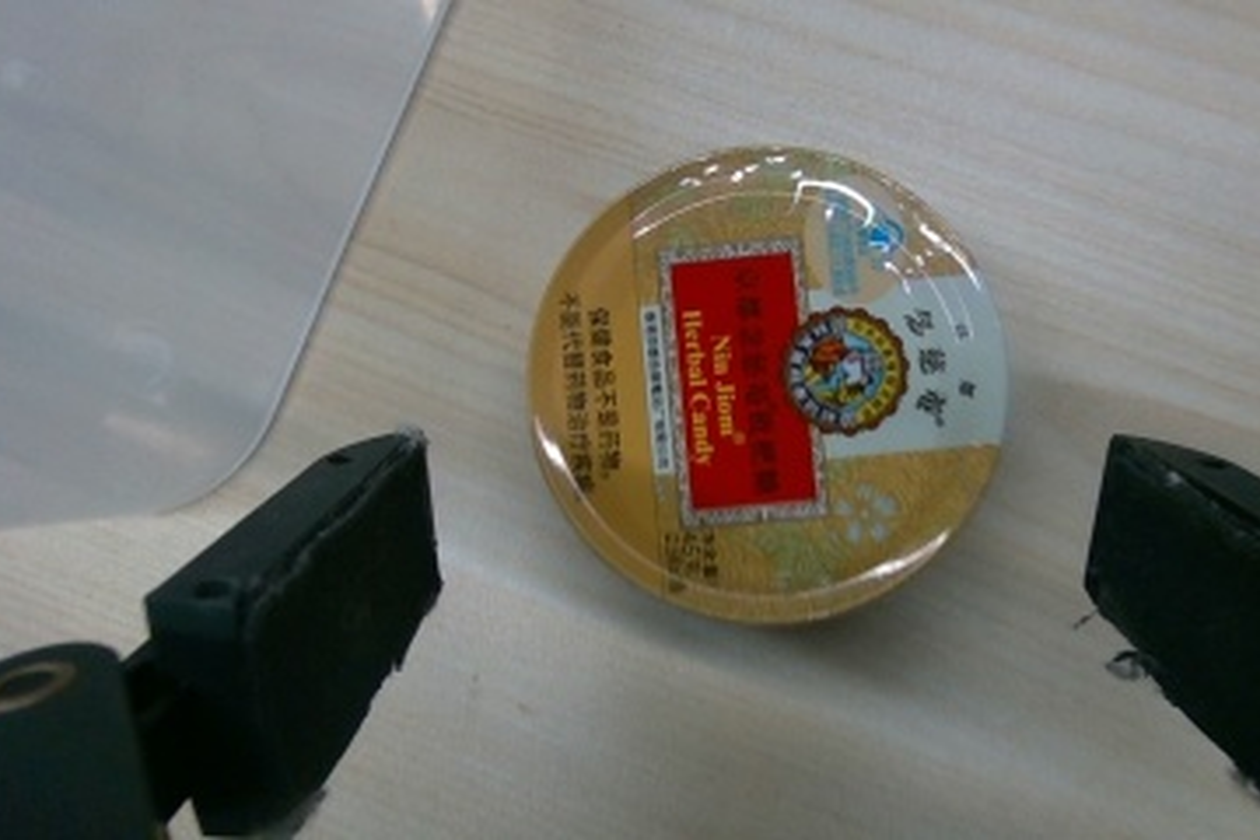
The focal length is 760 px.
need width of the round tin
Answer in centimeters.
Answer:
6.9 cm
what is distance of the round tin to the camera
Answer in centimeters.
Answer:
10.9 cm
